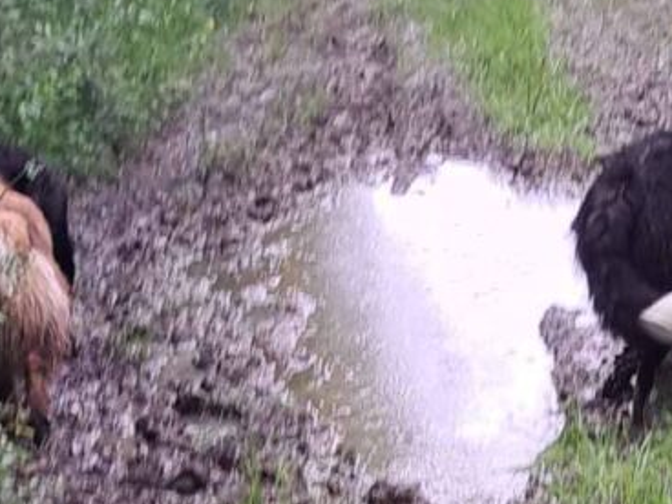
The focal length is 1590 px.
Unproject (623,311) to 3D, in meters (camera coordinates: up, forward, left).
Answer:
(-0.20, 5.37, -0.98)

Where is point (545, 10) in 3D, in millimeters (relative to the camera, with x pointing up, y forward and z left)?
(1569, 10219, -1357)

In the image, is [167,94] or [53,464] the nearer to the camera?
[53,464]

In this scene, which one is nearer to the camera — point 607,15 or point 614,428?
point 614,428

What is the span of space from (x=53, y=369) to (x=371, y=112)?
137 inches

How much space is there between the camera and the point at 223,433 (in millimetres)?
5640

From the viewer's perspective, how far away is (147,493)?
5.27 m

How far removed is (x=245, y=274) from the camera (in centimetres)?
718

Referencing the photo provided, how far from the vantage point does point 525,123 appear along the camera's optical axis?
27.1ft

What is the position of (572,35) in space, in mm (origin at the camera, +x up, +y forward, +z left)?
(1324, 9640, -1448)

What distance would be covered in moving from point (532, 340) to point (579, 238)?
2.40ft

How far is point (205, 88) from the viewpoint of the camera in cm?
953

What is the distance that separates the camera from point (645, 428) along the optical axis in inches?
213

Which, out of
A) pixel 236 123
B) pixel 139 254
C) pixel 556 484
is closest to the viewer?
pixel 556 484

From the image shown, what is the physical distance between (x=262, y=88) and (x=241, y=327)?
3.08 metres

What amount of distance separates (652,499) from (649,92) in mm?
4209

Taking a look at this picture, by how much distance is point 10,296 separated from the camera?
5.52m

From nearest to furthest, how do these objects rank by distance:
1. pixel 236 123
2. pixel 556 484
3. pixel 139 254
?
1. pixel 556 484
2. pixel 139 254
3. pixel 236 123

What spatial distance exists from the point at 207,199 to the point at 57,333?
2.36m

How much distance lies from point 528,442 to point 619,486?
67 centimetres

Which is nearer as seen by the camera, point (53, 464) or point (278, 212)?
point (53, 464)

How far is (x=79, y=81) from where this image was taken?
852 cm

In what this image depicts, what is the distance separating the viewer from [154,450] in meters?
5.56
